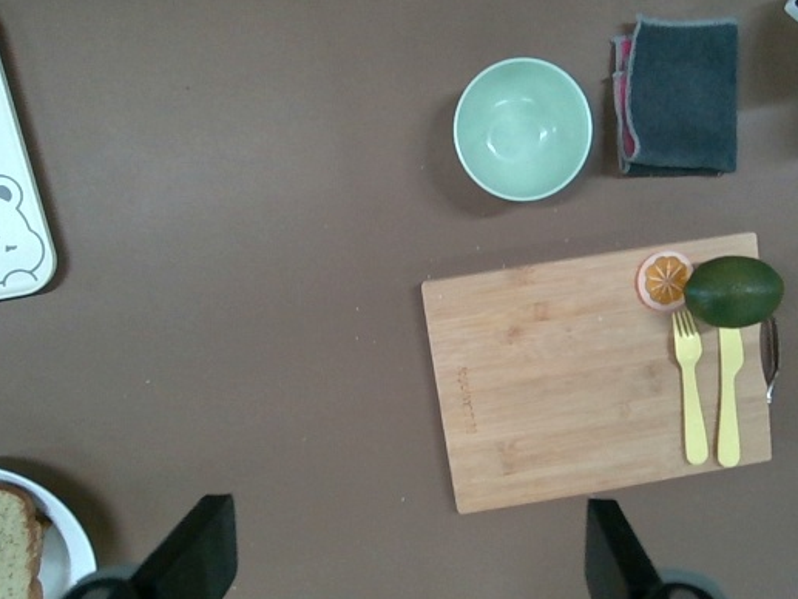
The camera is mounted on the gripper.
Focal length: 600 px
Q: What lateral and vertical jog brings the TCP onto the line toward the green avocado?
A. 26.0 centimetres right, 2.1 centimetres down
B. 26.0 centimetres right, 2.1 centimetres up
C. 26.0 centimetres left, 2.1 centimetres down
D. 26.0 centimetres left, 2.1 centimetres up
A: B.
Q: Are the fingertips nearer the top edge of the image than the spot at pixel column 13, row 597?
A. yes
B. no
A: A.
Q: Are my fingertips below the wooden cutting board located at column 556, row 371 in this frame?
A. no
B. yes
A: B.
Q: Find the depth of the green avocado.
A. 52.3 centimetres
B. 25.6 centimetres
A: A.
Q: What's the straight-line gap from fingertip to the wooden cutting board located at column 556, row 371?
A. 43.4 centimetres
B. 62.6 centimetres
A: A.
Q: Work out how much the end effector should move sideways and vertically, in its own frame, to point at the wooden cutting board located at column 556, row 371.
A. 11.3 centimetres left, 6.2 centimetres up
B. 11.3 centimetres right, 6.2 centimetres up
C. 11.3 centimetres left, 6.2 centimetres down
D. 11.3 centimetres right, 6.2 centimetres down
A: D.
